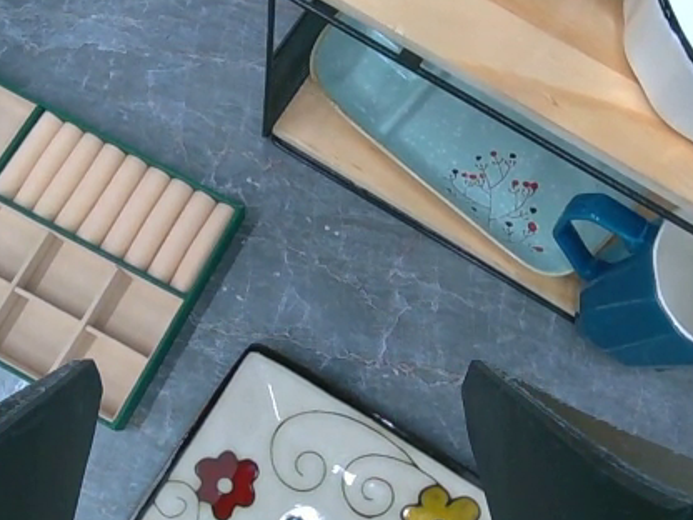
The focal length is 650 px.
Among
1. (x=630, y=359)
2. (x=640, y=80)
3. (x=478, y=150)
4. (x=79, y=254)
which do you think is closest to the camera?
(x=640, y=80)

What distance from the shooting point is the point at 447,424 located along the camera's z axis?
1.340 ft

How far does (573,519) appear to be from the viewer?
0.317ft

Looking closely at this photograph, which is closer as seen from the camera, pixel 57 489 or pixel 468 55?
pixel 57 489

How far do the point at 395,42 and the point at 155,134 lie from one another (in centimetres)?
20.8

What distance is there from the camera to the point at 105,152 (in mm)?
403

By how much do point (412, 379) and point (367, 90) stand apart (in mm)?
186

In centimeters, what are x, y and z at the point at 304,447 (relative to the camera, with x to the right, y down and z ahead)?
(-2.6, 11.1, 38.2)

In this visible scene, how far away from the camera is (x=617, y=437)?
0.329ft

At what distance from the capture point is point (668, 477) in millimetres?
84

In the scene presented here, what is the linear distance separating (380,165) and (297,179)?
0.182ft

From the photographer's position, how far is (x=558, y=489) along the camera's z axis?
10.2 cm

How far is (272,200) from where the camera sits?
0.429m

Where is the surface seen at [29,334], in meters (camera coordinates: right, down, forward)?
(-0.196, 0.045, 0.384)

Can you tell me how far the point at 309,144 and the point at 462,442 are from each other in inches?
8.37

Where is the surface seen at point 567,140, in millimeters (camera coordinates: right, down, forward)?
(93, -50, 287)

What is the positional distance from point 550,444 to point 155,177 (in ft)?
1.135

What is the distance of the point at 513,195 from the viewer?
0.423 m

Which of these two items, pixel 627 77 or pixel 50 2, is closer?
pixel 627 77

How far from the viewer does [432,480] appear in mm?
383

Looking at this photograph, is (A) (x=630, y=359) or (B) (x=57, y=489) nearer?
(B) (x=57, y=489)

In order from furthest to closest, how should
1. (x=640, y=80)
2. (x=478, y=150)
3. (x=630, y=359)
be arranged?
(x=478, y=150) → (x=630, y=359) → (x=640, y=80)

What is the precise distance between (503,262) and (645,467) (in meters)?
0.344
